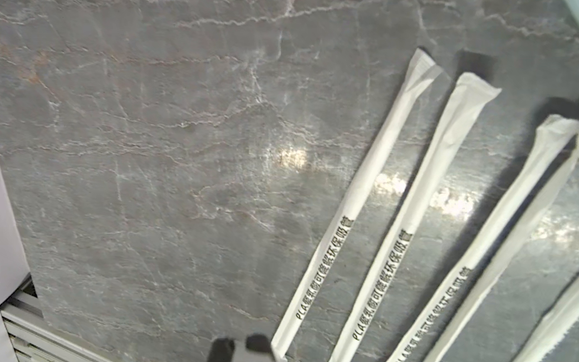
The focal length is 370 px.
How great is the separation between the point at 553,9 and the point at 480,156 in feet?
0.20

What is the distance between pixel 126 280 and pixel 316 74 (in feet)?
0.77

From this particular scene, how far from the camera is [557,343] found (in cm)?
23.2

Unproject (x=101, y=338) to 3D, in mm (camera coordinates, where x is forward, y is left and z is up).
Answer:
(370, 193, -149)

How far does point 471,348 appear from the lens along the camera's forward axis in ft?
0.82

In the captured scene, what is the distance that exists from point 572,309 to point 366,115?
13.4cm

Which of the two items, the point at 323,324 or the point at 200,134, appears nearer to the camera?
the point at 200,134

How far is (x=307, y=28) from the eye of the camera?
16.9cm

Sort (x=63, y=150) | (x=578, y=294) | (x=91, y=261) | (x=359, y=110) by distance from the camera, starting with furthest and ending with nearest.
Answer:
(x=91, y=261)
(x=63, y=150)
(x=578, y=294)
(x=359, y=110)

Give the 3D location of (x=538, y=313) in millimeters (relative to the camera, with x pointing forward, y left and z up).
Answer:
(224, -126, -63)

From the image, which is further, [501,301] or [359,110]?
[501,301]

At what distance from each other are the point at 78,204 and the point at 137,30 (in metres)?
0.15

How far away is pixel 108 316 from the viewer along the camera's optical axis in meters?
0.34

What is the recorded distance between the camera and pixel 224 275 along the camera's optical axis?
271mm

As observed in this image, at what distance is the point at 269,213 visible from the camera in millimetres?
230

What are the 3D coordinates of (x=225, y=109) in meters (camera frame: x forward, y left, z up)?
(0.200, 0.036, 0.037)

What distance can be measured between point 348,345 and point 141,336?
0.20 metres

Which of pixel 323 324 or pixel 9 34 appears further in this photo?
pixel 323 324

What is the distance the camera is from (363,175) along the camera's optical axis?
0.646ft

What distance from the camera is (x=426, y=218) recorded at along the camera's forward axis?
208mm

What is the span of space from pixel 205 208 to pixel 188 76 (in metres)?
0.08

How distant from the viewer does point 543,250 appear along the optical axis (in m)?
0.20

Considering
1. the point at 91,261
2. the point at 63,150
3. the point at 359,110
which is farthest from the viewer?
the point at 91,261
